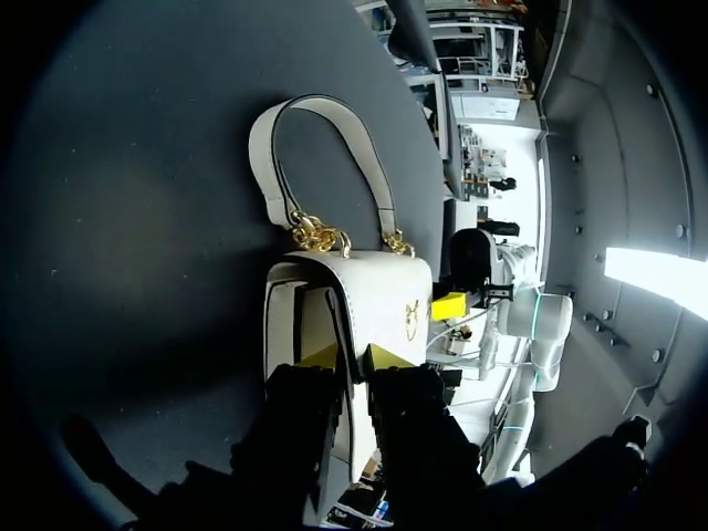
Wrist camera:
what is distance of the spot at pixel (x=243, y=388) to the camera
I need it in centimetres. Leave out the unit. 10.1
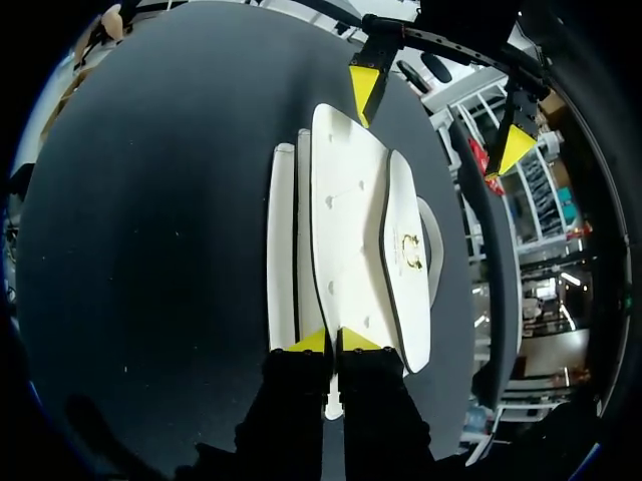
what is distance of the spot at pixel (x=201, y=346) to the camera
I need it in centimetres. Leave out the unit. 10.5
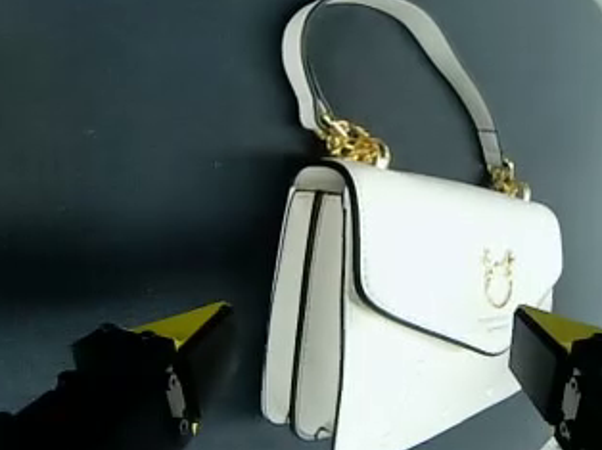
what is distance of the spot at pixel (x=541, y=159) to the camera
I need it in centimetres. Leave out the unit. 32.6
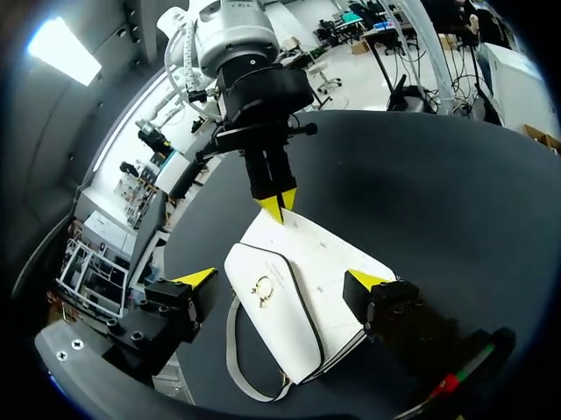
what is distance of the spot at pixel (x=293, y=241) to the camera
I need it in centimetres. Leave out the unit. 19.9
